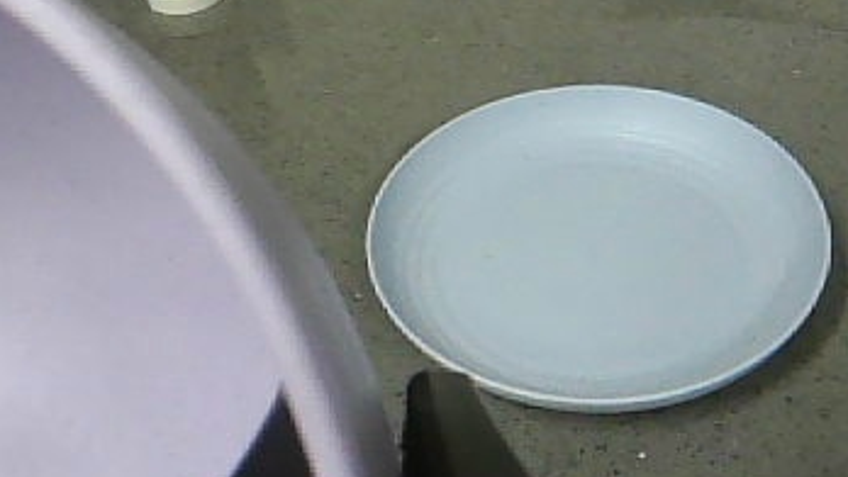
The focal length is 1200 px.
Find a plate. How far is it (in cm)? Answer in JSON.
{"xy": [586, 247], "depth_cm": 61.5}
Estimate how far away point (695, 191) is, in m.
0.63
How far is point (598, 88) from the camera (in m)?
0.68
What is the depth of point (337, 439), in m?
0.09
